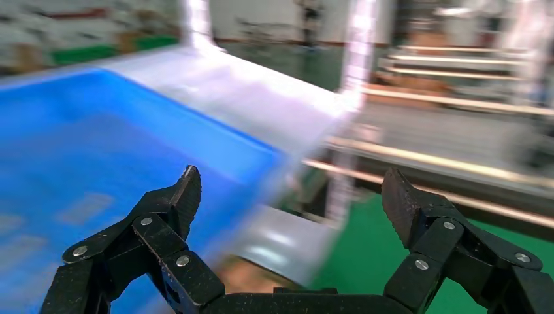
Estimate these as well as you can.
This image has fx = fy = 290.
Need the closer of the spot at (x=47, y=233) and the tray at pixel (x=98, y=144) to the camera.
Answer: The spot at (x=47, y=233) is the nearer one.
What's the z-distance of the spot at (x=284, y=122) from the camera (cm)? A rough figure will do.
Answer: Its depth is about 51 cm.
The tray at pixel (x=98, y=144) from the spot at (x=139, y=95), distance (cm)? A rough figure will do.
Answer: Around 9 cm.
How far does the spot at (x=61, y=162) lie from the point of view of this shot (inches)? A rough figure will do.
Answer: Approximately 14 in.
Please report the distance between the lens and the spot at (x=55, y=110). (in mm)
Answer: About 407 mm.
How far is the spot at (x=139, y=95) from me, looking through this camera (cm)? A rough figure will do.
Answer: It's about 42 cm away.
